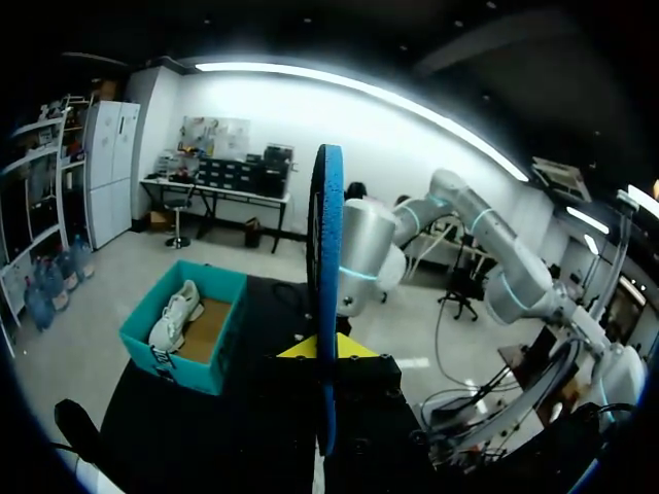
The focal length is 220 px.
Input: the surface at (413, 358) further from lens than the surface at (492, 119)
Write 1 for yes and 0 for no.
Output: 0
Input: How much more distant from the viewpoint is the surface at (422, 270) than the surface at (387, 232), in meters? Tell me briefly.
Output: 3.31 meters, approximately.
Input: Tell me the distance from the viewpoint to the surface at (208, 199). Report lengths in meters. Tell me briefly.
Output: Close to 2.97 meters.
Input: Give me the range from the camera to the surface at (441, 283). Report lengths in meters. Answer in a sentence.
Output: I'd say 3.33 meters.
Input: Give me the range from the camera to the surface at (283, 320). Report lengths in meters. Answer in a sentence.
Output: Its depth is about 0.79 meters.
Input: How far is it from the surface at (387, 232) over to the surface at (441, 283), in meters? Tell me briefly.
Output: Approximately 3.53 meters.
